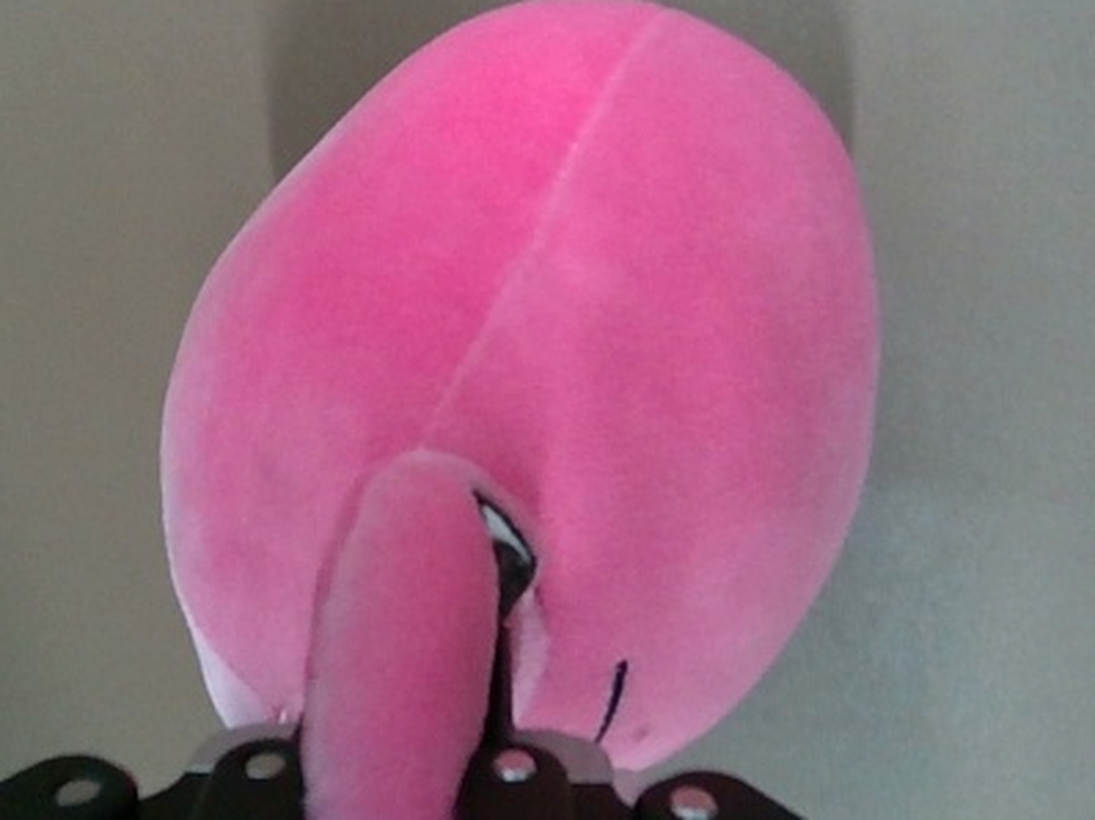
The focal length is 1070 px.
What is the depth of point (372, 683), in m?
0.12
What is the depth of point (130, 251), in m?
0.33
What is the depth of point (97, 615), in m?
0.39
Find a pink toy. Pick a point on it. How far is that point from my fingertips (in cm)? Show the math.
Where the fingertips would meet: at (419, 734), depth ≈ 16.4 cm
Pink toy: at (562, 290), depth ≈ 16.0 cm
Ahead = object depth - fingertip depth = 16.0 - 16.4 = -0.4 cm
Right of the fingertips ≈ 2.2 cm
Down from the fingertips ≈ -6.8 cm
Distance = √(ahead² + right² + down²) = √((-0.4)² + 2.2² + (-6.8)²) = 7.2 cm
